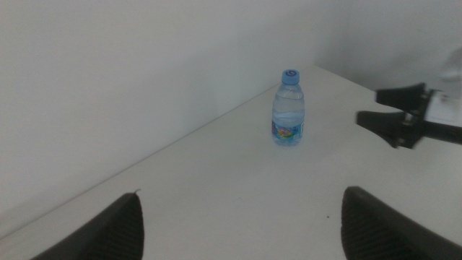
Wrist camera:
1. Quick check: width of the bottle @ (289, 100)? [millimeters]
It's about 60mm across.
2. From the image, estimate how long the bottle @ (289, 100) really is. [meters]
0.160m, roughly.
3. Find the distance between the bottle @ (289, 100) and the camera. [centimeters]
It's roughly 62.1cm from the lens.
